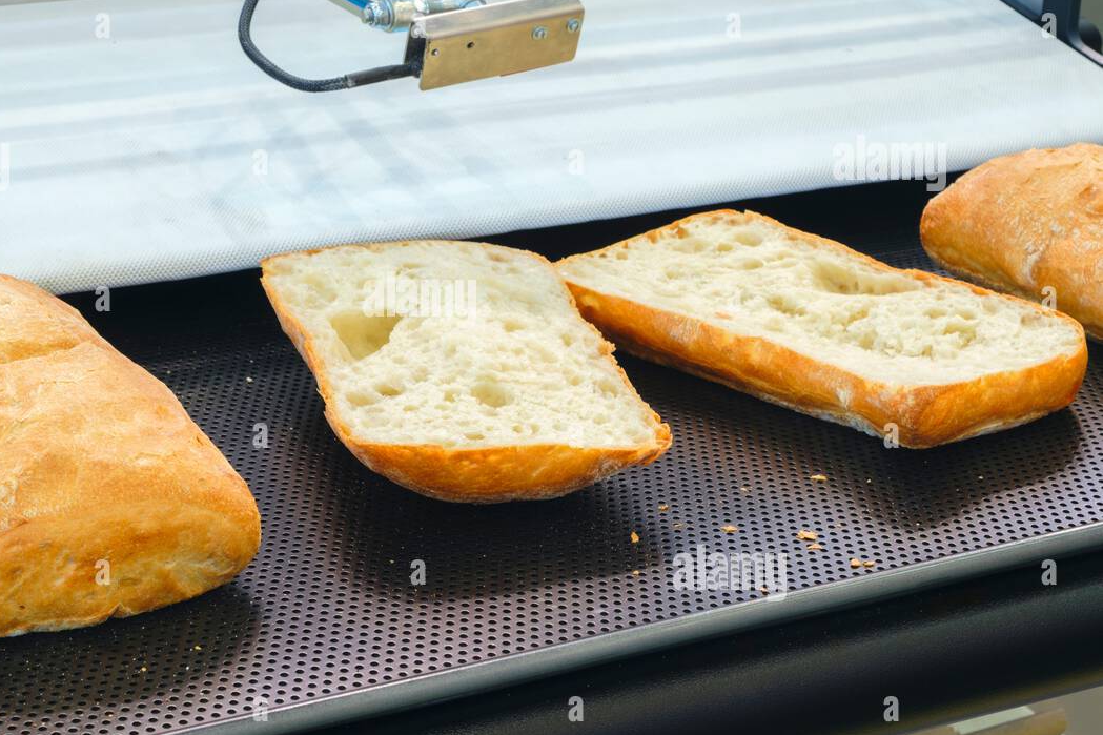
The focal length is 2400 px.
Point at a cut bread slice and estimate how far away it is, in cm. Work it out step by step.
Position in the image: (829, 329)
Opposite edges: (557, 264), (1079, 387)
Apparent size = √((1079 - 557)² + (387 - 264)²) = 536 px
Actual size ≈ 23.4 cm
Depth = focal length × actual size / apparent size = 2400 × 23.4 / 536 = 104.8 cm
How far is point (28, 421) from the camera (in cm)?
89.9
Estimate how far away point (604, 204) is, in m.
1.148
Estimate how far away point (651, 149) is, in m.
1.198
